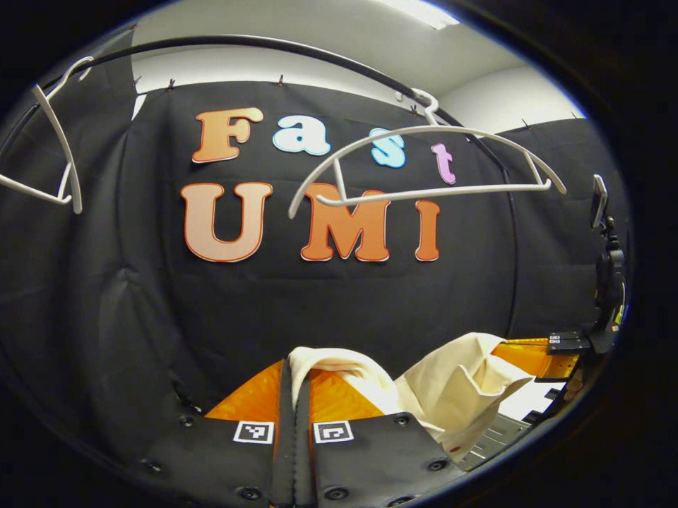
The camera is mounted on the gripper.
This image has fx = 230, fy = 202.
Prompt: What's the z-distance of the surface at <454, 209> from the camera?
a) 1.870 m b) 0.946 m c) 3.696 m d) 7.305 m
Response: b) 0.946 m

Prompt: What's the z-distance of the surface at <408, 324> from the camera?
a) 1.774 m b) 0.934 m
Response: b) 0.934 m

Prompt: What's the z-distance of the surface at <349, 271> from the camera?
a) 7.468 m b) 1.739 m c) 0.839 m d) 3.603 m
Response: c) 0.839 m

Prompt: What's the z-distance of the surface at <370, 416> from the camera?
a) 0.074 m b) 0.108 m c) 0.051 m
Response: a) 0.074 m

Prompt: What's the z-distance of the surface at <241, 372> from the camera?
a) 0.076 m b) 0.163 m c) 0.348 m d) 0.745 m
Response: d) 0.745 m

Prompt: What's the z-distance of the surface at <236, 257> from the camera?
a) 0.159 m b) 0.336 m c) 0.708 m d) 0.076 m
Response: c) 0.708 m

